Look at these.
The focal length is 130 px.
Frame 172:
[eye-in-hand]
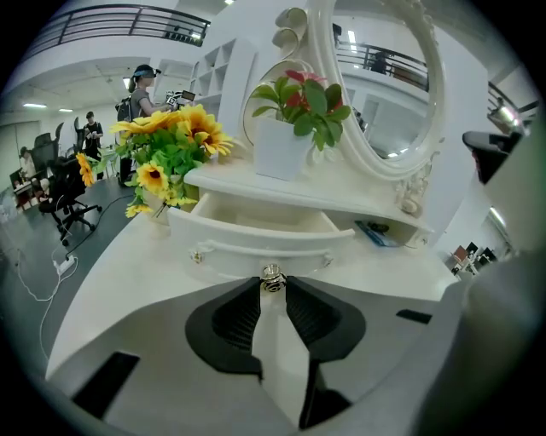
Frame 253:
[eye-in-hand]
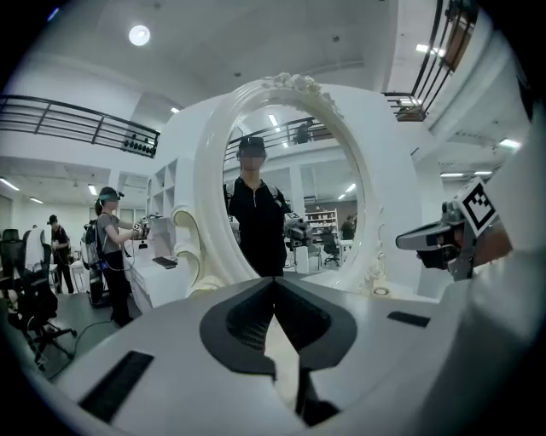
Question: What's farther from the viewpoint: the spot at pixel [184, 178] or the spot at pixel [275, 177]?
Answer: The spot at pixel [275, 177]

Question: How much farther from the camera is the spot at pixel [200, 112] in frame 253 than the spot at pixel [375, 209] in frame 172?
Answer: 123.0 cm

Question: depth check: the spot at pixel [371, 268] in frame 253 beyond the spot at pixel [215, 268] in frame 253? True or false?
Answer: True

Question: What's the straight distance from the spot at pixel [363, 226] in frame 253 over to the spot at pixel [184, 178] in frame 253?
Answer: 149.3 cm

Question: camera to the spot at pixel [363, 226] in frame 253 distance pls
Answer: 38.7 cm

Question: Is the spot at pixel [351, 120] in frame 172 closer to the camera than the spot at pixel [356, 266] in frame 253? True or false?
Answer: True

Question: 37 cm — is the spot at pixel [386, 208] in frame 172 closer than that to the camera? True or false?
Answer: True

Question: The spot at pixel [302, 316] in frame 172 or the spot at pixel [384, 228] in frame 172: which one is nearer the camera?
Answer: The spot at pixel [302, 316] in frame 172

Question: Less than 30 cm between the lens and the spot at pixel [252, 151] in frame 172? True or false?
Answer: True

